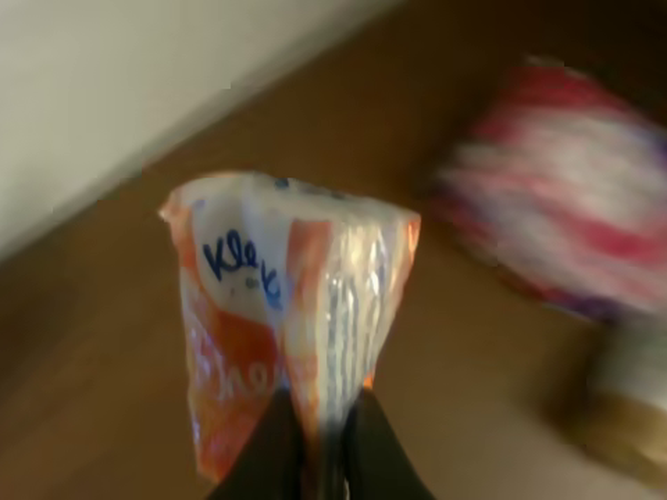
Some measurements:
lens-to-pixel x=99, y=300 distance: 11.7 in
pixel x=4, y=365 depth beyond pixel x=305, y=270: 7.9 in
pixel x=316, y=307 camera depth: 3.1 in
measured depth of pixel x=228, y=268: 4.2 in
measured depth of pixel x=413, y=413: 11.2 in
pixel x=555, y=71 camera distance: 11.4 in
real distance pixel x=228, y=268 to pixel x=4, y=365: 10.6 in
